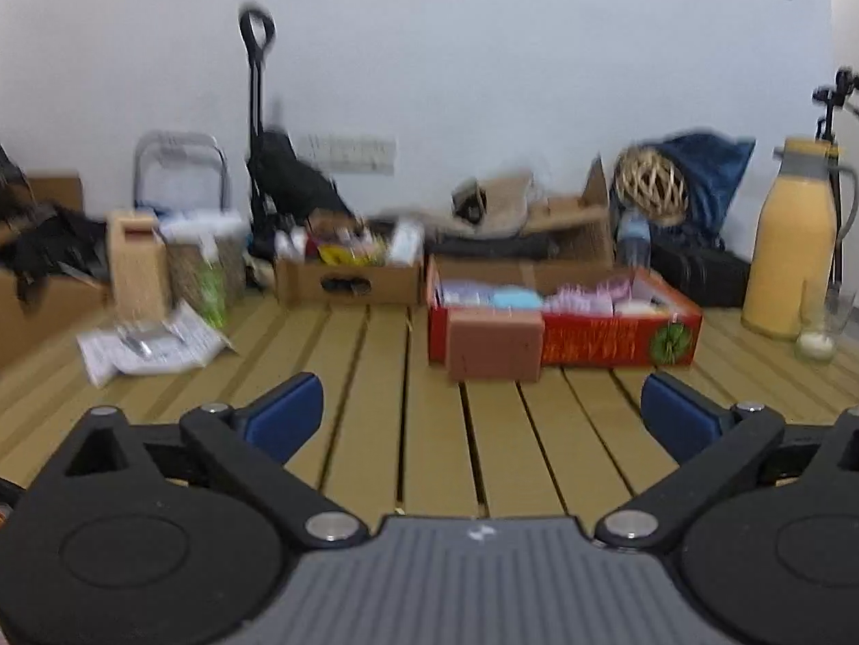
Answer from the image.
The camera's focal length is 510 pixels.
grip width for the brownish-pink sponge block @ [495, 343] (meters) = 0.100
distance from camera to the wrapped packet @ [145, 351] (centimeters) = 48.3
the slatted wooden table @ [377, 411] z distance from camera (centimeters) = 44.7
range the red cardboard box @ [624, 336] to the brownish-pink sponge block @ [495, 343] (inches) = 6.1
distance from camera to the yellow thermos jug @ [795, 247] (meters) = 0.660
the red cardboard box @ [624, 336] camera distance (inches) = 22.0
